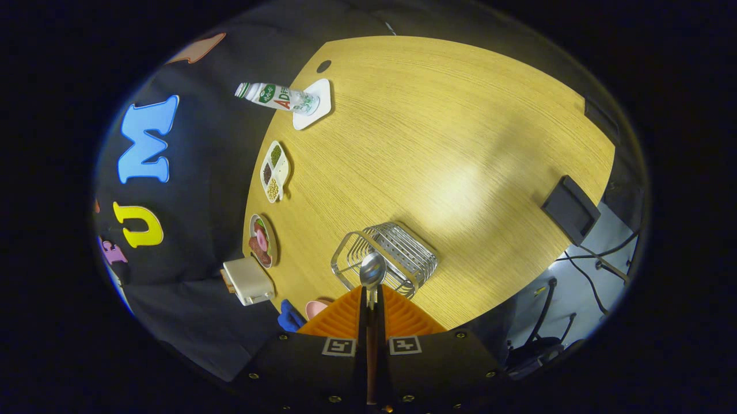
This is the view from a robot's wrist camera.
The spot at pixel column 326, row 264 and the wooden table at column 448, row 144: which of them is farther from the lens? Reply in plain English. Answer: Between the spot at pixel column 326, row 264 and the wooden table at column 448, row 144, the more distant from the lens is the spot at pixel column 326, row 264.
camera to the spot at pixel column 483, row 153 distance pls
A rough figure will do. Reply in plain English. Answer: From the lens, the spot at pixel column 483, row 153 is about 193 mm away.
Which sits in front relative to the camera, the spot at pixel column 481, row 240 or the spot at pixel column 264, row 182? Reply in plain English. Answer: Between the spot at pixel column 481, row 240 and the spot at pixel column 264, row 182, the one closer to the camera is the spot at pixel column 481, row 240.
How far is the spot at pixel column 476, row 309 from where the picture was taken? A rough figure will do. Reply in plain English. Answer: Measured from the camera, the spot at pixel column 476, row 309 is 210 mm away.
Report the depth value at the spot at pixel column 417, row 179. A rough figure will do. Reply in plain English. Answer: From the viewpoint of this photo, the spot at pixel column 417, row 179 is 252 mm away.
What's the range from the camera to the spot at pixel column 474, row 265? A rough figure will do. Reply in plain English. Answer: The z-distance from the camera to the spot at pixel column 474, row 265 is 213 mm.
Give an estimate of the distance between the wooden table at column 448, row 144 and the spot at pixel column 326, row 264. A rough figure will do. Reply in plain English. Answer: The real-world distance between the wooden table at column 448, row 144 and the spot at pixel column 326, row 264 is approximately 346 mm.
